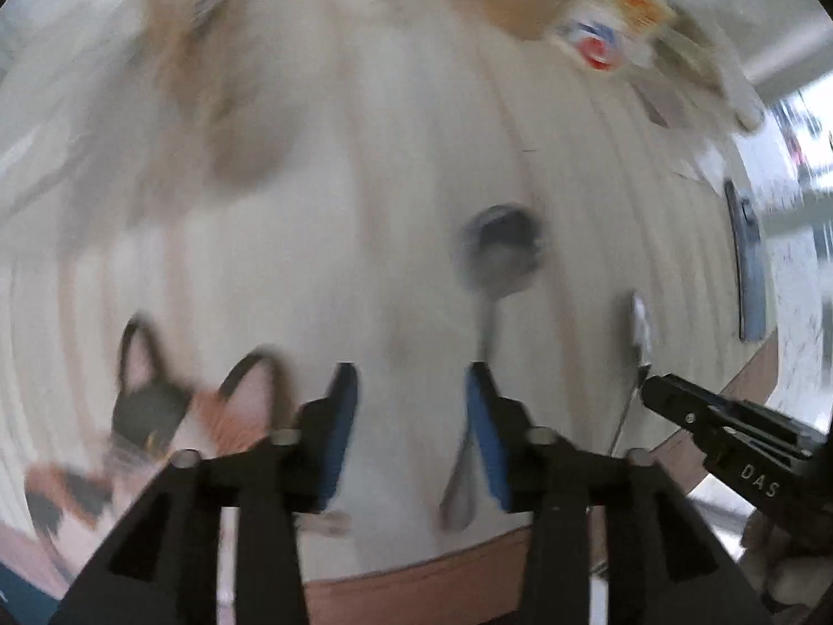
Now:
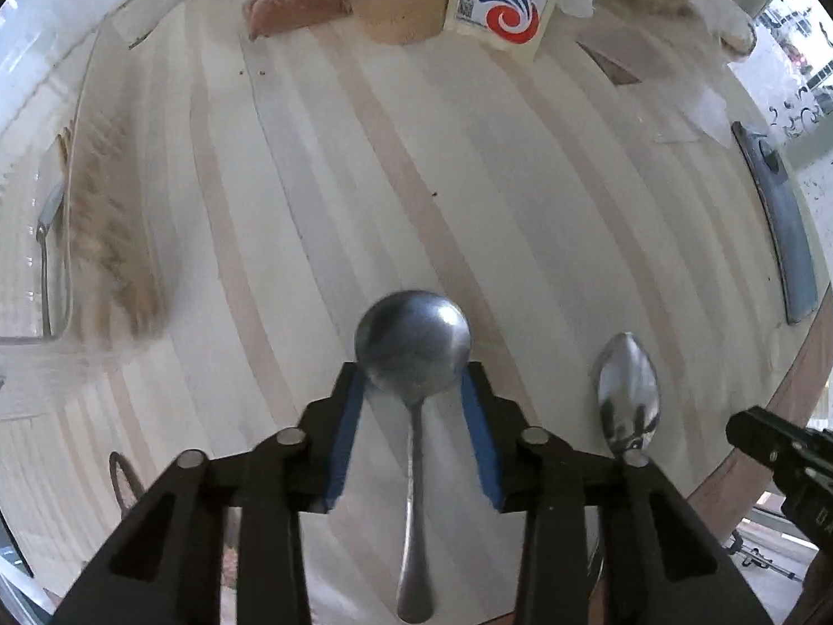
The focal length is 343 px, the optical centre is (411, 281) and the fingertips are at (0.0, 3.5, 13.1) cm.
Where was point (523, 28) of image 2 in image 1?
[605, 60]
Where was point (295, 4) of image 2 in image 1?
out of view
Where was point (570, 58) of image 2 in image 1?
[623, 92]
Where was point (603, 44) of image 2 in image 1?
[648, 90]
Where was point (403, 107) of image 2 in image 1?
[509, 80]
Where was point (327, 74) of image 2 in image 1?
[454, 33]
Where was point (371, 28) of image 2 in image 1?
[492, 14]
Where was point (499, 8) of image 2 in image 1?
[592, 39]
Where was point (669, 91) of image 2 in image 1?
[686, 140]
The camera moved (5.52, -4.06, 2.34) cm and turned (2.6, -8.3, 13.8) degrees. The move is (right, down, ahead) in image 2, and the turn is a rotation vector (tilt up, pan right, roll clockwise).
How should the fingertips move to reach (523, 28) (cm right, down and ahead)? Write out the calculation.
Match in image 1: (605, 60)
Lens distortion: too large to triangulate
Depth: about 14.1 cm
Right of the camera: about 6.0 cm
Down from the camera: about -13.7 cm
Offset = (right, down, depth) - fingertips = (6.0, -13.7, 14.1) - (0.0, 3.5, 13.1) = (6.0, -17.2, 1.0) cm
Is that point where the fingertips would close? no
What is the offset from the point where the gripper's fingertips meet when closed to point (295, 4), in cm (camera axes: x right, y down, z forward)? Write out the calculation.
Match in image 1: out of view, so can't triangulate
Depth: about 14.3 cm
Right of the camera: about -6.8 cm
Down from the camera: about -16.2 cm
Offset = (right, down, depth) - fingertips = (-6.8, -16.2, 14.3) - (0.0, 3.5, 13.1) = (-6.8, -19.7, 1.2) cm
Is that point where the fingertips would close? no
